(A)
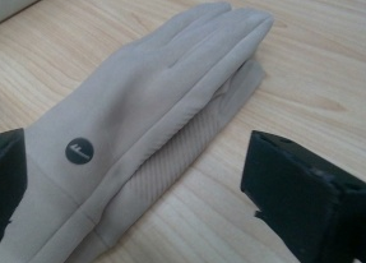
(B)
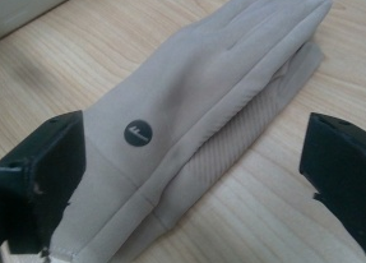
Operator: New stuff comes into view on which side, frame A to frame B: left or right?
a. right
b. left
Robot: b
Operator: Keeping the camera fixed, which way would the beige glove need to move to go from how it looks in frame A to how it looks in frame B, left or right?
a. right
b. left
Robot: a
